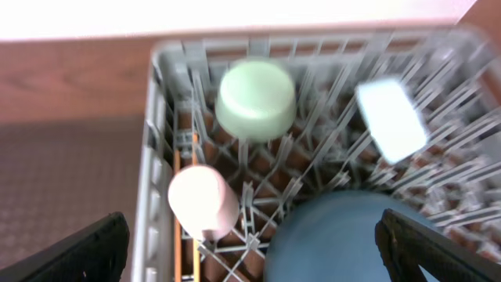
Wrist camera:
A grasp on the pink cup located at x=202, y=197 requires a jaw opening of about 6 cm.
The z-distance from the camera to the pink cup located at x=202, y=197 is 25 cm.
